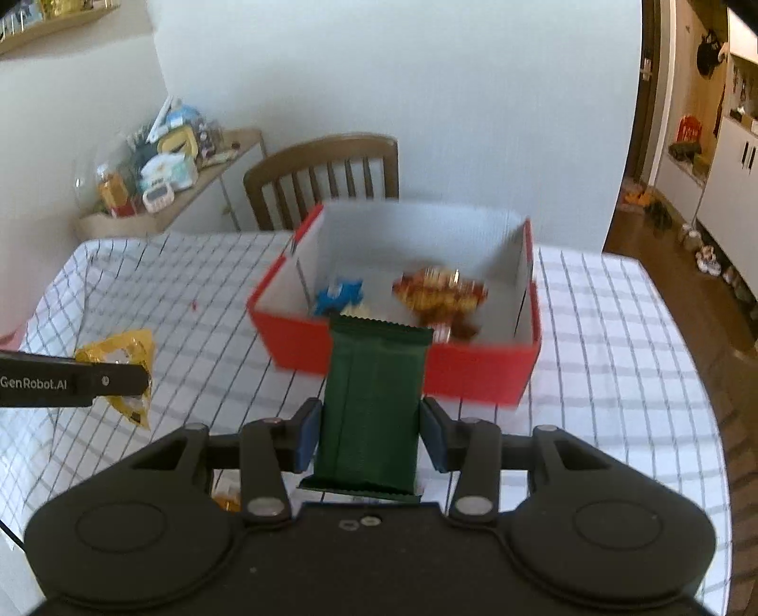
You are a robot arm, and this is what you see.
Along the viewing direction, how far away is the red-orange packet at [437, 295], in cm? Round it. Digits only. 39
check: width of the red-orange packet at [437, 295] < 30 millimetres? no
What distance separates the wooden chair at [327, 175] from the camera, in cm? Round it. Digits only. 100
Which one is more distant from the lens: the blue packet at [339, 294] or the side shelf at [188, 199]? side shelf
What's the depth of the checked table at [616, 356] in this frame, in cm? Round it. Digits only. 37
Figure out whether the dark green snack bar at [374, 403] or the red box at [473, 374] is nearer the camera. dark green snack bar
